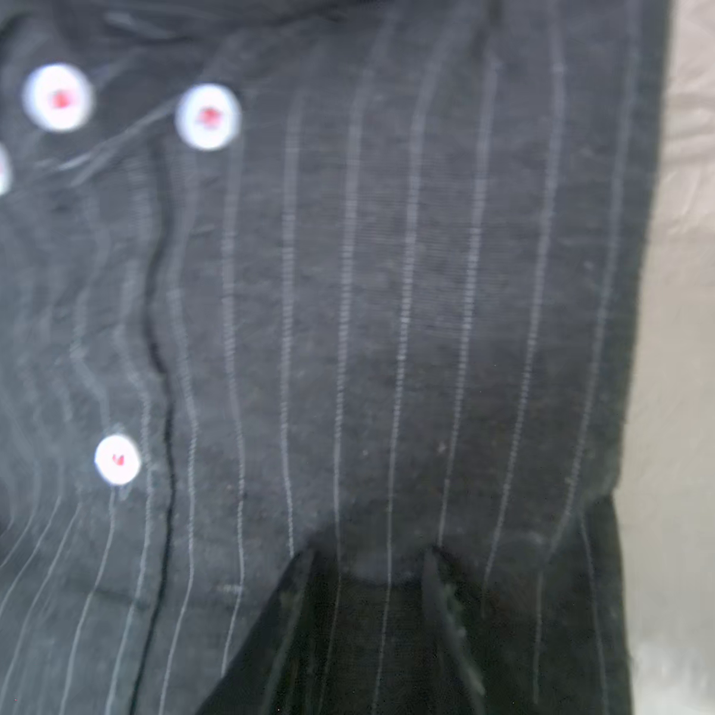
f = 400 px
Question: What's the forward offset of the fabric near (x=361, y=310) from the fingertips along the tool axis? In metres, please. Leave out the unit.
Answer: 0.021

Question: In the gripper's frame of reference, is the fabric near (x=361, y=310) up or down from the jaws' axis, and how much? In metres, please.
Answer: 0.056 up

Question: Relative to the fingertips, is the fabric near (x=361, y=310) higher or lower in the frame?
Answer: higher

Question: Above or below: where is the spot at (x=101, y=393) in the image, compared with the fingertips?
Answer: above

